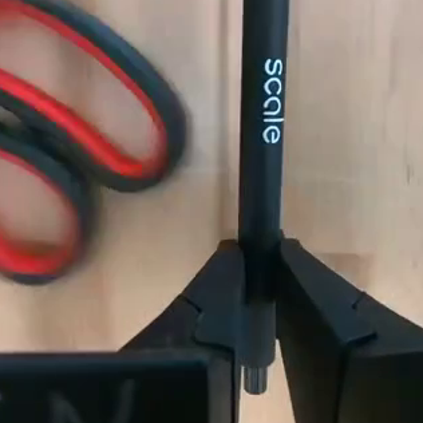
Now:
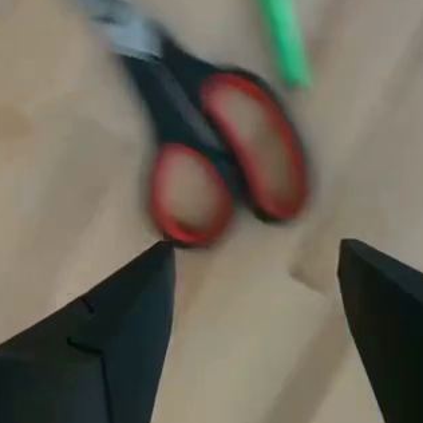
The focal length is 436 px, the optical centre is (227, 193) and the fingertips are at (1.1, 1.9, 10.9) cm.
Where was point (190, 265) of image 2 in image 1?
[72, 297]
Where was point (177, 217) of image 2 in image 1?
[20, 237]
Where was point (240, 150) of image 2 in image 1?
[46, 108]
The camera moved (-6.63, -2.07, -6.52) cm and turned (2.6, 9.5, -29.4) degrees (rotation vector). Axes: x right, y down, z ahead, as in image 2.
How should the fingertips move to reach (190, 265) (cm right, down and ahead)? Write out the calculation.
Same point in image 1: (72, 297)
Lens distortion: small
Corrected for the turn = (72, 297) rotated by (-2.6, -9.5, 29.4) degrees = (-55, 209)
Parallax in x = -55 - 190 = -245 px
Pixels from centre = -55 - 227 = -282 px
Depth = (focal length × move right - pixels from centre × move ahead) / parallax = (436 × (-6.63) - (-282) × (-6.52)) / (-245) = (-2890.68 - 1838.64) / (-245) = -4729.32 / (-245) = 19.3 cm
Right of the camera = (x - centre x) × depth / focal length = (190 - 227) × 19.3 / 436 = -1.6 cm
Down from the camera = (y - centre y) × depth / focal length = (265 - 193) × 19.3 / 436 = 3.2 cm
From the fingertips = (right, down, depth) - fingertips = (-1.6, 3.2, 19.3) - (1.1, 1.9, 10.9) = (-2.7, 1.3, 8.4) cm
Would the fingertips close on that exact spot? no
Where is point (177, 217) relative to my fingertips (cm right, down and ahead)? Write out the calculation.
Same point in image 1: (20, 237)
Lens distortion: small
Corrected for the turn = (20, 237) rotated by (-2.6, -9.5, 29.4) degrees = (-74, 124)
Parallax in x = -74 - 177 = -251 px
Pixels from centre = -74 - 227 = -301 px
Depth = (focal length × move right - pixels from centre × move ahead) / parallax = (436 × (-6.63) - (-301) × (-6.52)) / (-251) = (-2890.68 - 1962.52) / (-251) = -4853.2 / (-251) = 19.3 cm
Right of the camera = (x - centre x) × depth / focal length = (177 - 227) × 19.3 / 436 = -2.2 cm
Down from the camera = (y - centre y) × depth / focal length = (217 - 193) × 19.3 / 436 = 1.1 cm
From the fingertips = (right, down, depth) - fingertips = (-2.2, 1.1, 19.3) - (1.1, 1.9, 10.9) = (-3.3, -0.8, 8.4) cm
Would the fingertips close on that exact spot? no
